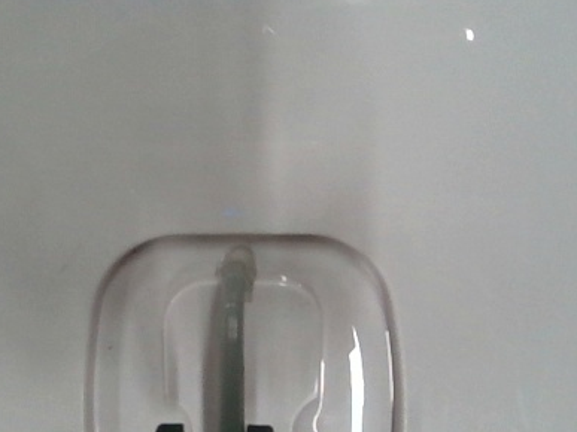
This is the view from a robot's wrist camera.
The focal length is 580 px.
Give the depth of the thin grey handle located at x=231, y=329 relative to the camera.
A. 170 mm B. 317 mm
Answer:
A.
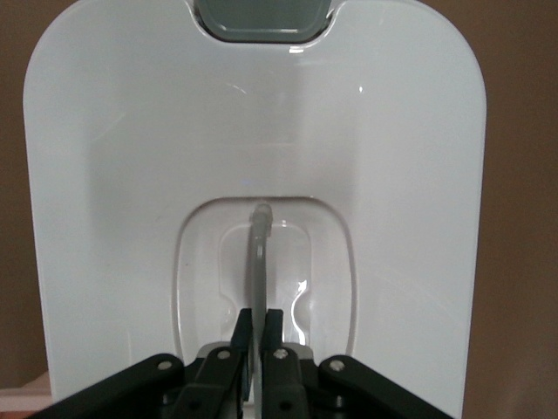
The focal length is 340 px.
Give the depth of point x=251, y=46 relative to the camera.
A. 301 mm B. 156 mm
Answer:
B.
